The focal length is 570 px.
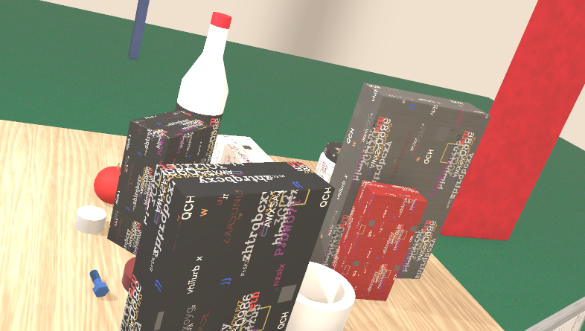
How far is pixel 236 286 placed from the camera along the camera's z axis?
0.573 meters

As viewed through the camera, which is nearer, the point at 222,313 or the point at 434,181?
the point at 222,313

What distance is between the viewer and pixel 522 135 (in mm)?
2539

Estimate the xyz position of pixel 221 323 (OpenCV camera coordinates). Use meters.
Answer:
(-0.073, 0.163, 0.586)

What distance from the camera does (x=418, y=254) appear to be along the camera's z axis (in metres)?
0.897

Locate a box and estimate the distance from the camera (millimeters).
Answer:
(403, 157), 793 millimeters

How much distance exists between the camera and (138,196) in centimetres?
73.3

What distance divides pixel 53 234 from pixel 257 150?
40.4 centimetres

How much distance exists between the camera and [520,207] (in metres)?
2.750

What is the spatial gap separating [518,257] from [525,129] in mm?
615

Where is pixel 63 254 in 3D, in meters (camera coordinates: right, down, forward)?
(-0.289, 0.112, 0.718)

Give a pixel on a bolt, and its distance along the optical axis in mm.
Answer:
[98,284], 660 mm

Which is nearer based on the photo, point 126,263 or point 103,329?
point 103,329

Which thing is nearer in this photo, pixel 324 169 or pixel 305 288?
pixel 305 288

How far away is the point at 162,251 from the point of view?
0.516m

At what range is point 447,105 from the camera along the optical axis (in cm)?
79.9

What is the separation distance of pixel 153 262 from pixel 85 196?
0.379m

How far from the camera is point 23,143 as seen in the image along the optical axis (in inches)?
37.69

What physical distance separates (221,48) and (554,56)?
6.458ft
